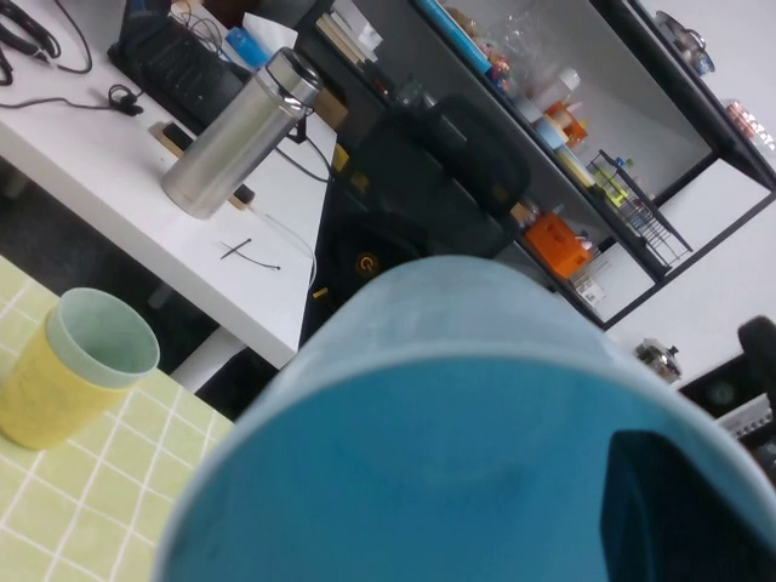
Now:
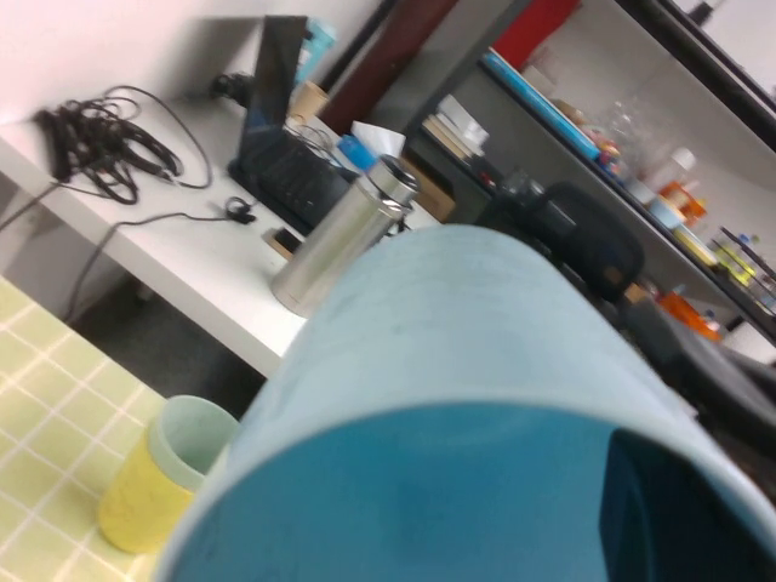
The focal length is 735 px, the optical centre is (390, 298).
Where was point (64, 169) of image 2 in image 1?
out of view
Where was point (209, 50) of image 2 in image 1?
out of view
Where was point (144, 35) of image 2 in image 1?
out of view
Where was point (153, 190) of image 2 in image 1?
[28, 72]
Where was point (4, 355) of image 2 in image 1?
out of view
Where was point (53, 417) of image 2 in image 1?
out of view
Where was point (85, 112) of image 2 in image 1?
out of view
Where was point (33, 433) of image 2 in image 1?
out of view
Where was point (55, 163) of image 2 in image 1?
out of view
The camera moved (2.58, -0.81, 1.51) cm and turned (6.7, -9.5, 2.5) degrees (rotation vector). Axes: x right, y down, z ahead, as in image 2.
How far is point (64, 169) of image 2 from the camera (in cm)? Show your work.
Match in image 1: out of view, so can't triangulate
Depth by eye ≈ 99.4 cm
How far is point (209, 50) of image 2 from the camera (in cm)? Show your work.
Match in image 1: out of view, so can't triangulate
Depth by eye ≈ 140.7 cm
